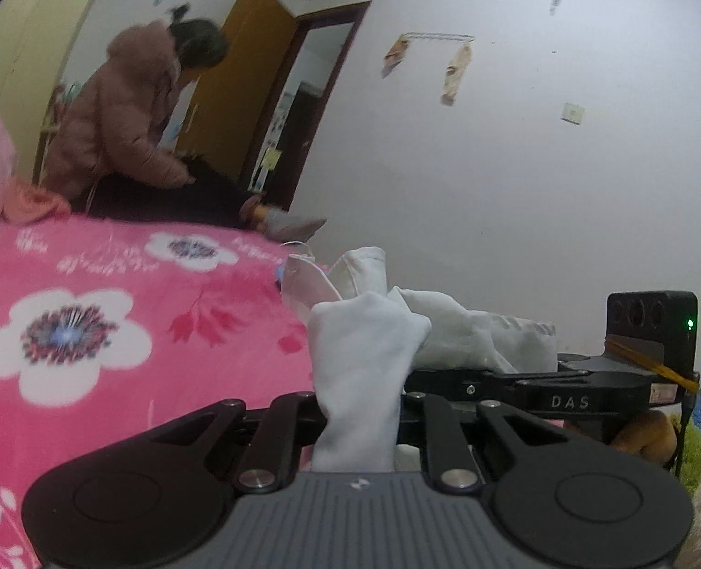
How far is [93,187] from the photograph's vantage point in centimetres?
70.8

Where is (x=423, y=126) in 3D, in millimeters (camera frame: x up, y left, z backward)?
(782, -353, -1541)

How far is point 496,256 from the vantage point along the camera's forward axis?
1.336 meters

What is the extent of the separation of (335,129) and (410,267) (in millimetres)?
985

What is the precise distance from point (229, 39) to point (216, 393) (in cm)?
233.2

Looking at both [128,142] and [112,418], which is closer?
[112,418]

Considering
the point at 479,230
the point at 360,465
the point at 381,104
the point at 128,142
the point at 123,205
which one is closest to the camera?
the point at 360,465

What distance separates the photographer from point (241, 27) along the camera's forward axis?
1.761 metres

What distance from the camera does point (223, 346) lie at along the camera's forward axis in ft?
1.474

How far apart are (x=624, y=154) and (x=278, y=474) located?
1.516m

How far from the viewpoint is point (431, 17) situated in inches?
57.53

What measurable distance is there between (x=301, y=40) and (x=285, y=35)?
19.2cm

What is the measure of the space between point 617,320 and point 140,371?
46.2 centimetres

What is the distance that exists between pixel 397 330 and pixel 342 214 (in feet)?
5.963

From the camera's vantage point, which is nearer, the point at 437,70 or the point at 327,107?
the point at 437,70

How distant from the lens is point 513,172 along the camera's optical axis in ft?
4.175

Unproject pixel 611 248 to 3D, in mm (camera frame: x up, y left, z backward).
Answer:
(152, -988, -1024)

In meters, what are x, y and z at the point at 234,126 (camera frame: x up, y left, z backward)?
(1.185, 0.866, -2.265)

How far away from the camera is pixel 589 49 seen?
38.12 inches

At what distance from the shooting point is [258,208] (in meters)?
1.092

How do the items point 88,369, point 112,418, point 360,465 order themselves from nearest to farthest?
1. point 360,465
2. point 112,418
3. point 88,369

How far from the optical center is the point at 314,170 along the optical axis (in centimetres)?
202.3

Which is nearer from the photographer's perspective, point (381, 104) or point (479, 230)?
point (479, 230)
